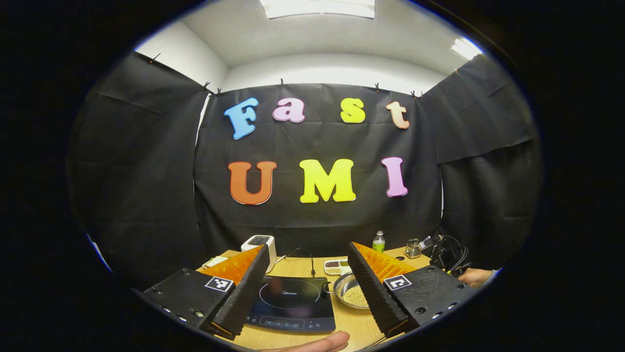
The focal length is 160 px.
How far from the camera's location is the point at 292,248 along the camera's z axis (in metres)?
0.831

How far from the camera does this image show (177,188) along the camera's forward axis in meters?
0.681

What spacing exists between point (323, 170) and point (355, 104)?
63.4 centimetres

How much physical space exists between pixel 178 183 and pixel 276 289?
0.844 meters

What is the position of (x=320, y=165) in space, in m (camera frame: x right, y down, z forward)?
(0.059, -0.094, 0.919)

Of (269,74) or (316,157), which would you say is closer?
(316,157)

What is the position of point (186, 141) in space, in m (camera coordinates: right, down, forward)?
(-0.818, -0.280, 0.764)

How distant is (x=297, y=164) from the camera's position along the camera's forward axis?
0.921 metres

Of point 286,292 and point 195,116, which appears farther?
point 195,116

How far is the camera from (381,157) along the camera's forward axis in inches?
36.09

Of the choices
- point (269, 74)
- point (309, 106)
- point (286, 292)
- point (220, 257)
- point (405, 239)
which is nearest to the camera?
point (286, 292)

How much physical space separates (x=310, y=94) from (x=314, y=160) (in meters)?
0.592

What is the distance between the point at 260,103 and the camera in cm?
96.6

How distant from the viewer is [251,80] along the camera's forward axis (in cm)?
121.4

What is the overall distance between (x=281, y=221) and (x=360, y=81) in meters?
1.485

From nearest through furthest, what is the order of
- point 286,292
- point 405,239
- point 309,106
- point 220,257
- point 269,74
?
point 286,292 < point 220,257 < point 405,239 < point 309,106 < point 269,74

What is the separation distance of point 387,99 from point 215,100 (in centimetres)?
142.1

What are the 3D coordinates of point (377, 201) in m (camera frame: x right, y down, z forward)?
(0.400, 0.151, 0.864)

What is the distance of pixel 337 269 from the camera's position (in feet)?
1.881

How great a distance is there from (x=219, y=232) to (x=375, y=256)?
1.013 m

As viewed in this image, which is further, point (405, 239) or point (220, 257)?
point (405, 239)

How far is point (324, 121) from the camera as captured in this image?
0.984 metres

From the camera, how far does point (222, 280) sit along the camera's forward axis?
0.206 feet
